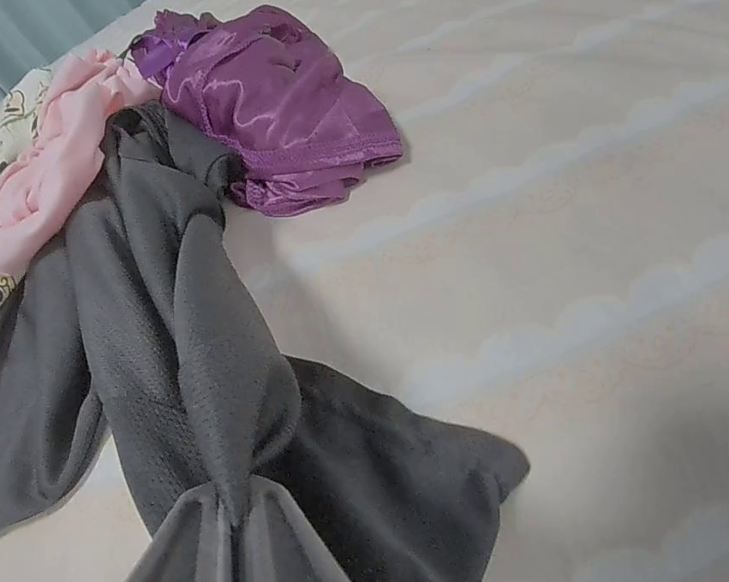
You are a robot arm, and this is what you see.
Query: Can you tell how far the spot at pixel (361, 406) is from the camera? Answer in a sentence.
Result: Measured from the camera, the spot at pixel (361, 406) is 0.148 metres away.
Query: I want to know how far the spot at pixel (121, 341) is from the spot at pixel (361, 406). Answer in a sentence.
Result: In the real scene, the spot at pixel (121, 341) and the spot at pixel (361, 406) are separated by 0.087 metres, point to point.
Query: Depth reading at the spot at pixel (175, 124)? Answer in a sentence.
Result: From the lens, the spot at pixel (175, 124) is about 0.228 metres away.
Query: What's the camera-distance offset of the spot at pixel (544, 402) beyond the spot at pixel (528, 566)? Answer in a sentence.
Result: The depth gap between the spot at pixel (528, 566) and the farther spot at pixel (544, 402) is 0.026 metres.
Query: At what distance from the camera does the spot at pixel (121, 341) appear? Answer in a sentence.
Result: The spot at pixel (121, 341) is at a depth of 0.142 metres.
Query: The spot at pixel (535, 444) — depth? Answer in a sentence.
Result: In this image, the depth of the spot at pixel (535, 444) is roughly 0.136 metres.
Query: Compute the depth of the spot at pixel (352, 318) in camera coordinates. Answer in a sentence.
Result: The spot at pixel (352, 318) has a depth from the camera of 0.181 metres.
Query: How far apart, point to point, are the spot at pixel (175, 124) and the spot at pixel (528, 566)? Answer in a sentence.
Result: The distance from the spot at pixel (175, 124) to the spot at pixel (528, 566) is 0.257 metres.
